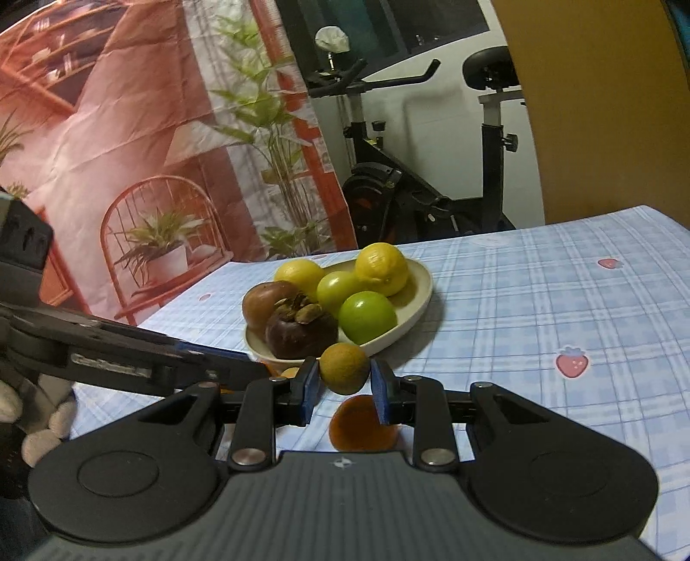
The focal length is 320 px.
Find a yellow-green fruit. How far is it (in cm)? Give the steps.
Pixel: (343, 363)
Edges: (344, 342), (344, 395)
Span in the image = 395 − 342 = 53 px
Actual span ≈ 2.3 cm
Distance = focal length × actual span ÷ span in the image = 320 × 2.3 ÷ 53 = 13.9 cm
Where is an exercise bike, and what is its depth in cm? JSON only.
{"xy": [393, 207], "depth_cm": 119.2}
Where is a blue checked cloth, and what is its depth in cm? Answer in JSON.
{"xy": [590, 298], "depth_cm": 21.3}
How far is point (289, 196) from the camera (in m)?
1.13
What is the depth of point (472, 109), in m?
1.02
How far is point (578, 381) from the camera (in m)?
0.15
